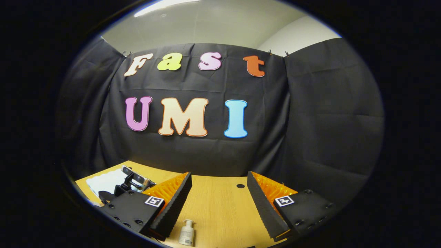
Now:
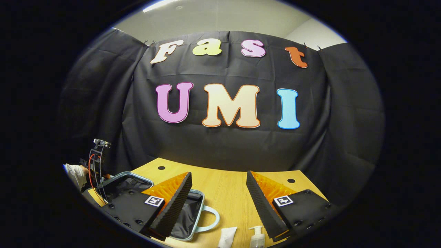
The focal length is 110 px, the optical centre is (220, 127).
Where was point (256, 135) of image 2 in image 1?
[204, 143]
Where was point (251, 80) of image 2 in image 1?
[202, 93]
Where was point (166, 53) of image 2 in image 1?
[137, 67]
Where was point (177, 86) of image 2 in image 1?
[141, 99]
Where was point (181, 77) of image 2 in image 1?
[144, 91]
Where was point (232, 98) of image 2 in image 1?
[183, 111]
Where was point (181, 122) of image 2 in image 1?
[143, 130]
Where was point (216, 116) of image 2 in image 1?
[169, 126]
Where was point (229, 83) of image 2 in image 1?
[182, 96]
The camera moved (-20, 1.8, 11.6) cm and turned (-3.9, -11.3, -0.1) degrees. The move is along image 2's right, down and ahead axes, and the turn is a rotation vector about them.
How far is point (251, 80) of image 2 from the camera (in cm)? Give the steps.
In image 1: (202, 93)
Lens distortion: too large to triangulate
Depth by eye: about 68.4 cm
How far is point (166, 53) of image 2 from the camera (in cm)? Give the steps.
In image 1: (137, 67)
Lens distortion: too large to triangulate
Depth by eye: about 71.9 cm
